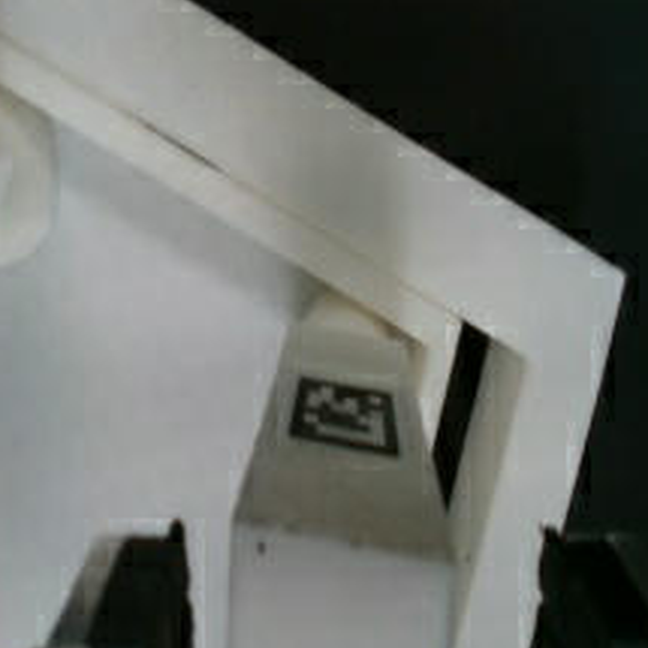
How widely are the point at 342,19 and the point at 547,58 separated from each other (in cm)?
6.3

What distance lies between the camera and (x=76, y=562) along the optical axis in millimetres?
172

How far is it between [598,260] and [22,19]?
6.08 inches

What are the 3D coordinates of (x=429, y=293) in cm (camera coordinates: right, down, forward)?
(2.8, -0.5, 12.8)

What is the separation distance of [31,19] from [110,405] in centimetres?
7.2

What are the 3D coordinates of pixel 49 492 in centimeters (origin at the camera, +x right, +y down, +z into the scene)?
(-9.6, 3.3, 17.0)

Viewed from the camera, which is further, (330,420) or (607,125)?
(607,125)

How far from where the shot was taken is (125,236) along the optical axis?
6.19 inches

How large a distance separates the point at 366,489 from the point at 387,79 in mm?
93

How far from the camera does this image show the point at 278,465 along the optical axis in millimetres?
78

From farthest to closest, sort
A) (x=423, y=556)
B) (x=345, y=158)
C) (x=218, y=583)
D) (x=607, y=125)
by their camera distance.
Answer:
1. (x=218, y=583)
2. (x=607, y=125)
3. (x=345, y=158)
4. (x=423, y=556)

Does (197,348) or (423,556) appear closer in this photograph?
(423,556)

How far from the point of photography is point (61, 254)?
0.159 meters

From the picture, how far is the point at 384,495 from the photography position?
0.246ft

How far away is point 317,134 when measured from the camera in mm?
124

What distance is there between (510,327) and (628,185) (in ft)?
0.180

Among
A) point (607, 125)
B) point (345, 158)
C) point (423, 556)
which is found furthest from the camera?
point (607, 125)

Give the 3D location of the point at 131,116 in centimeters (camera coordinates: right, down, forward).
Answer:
(-5.1, -3.1, 12.7)

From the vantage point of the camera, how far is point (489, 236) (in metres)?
0.125

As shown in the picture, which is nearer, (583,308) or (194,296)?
(583,308)

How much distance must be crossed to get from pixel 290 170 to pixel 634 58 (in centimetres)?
10.7

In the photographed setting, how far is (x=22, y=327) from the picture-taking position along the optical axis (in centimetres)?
16.3

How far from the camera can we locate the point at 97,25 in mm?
124
